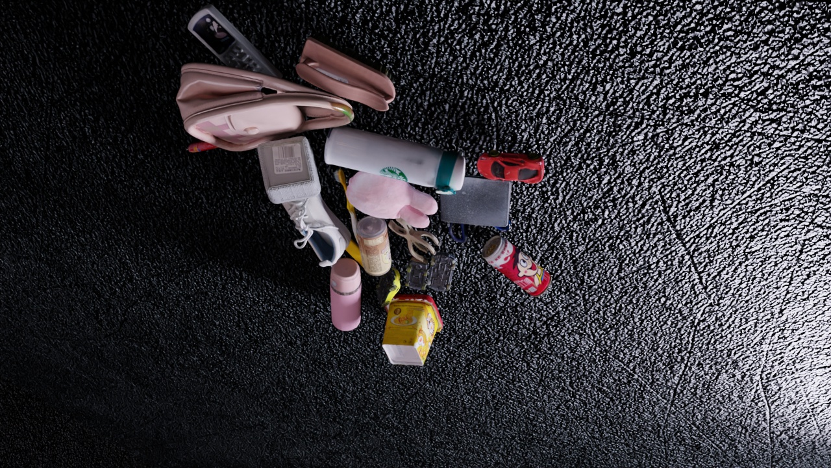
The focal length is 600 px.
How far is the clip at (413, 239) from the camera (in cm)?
112.7
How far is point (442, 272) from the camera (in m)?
1.16
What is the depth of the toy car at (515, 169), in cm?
94.5
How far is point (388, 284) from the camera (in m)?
1.22
